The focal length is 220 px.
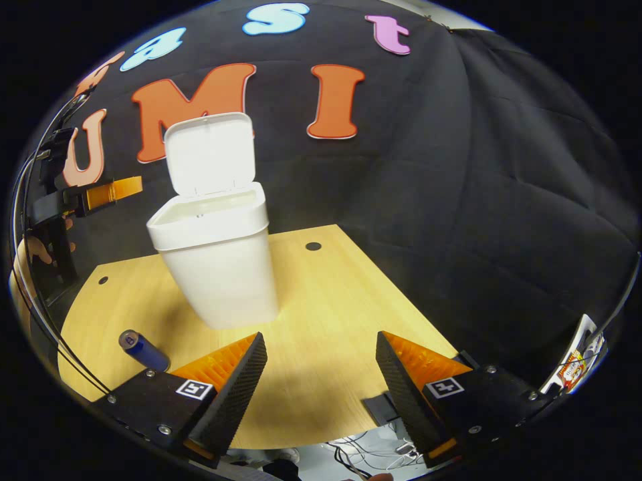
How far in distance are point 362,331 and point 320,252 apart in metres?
0.351

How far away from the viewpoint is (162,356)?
0.276 m

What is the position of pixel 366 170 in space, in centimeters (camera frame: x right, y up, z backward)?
(16.2, 28.0, -70.9)

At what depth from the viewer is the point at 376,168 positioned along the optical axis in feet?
2.347

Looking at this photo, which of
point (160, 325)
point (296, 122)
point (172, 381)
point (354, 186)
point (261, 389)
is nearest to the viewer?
point (172, 381)

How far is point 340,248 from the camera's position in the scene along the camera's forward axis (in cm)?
71.8

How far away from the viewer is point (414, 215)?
741 millimetres

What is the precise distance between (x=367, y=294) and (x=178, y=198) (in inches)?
20.29

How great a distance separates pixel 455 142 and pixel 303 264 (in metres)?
0.663

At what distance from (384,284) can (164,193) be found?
0.705 meters

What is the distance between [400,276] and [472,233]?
15.76 inches

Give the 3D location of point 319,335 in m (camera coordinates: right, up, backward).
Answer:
(-0.003, -0.216, -0.391)

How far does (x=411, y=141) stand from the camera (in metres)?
0.624

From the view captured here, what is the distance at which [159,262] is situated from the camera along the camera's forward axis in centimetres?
60.5

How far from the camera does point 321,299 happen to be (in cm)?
49.4

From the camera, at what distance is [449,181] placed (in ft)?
1.956

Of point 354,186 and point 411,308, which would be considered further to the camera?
point 354,186

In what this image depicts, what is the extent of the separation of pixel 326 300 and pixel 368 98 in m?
0.681

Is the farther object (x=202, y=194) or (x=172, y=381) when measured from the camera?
(x=202, y=194)

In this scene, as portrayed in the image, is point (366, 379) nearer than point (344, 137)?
Yes

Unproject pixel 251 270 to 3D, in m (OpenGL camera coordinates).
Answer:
(-0.116, -0.056, -0.339)

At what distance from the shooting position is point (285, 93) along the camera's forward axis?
0.448 meters

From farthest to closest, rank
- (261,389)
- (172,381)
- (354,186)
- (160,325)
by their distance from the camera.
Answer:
(354,186)
(160,325)
(261,389)
(172,381)
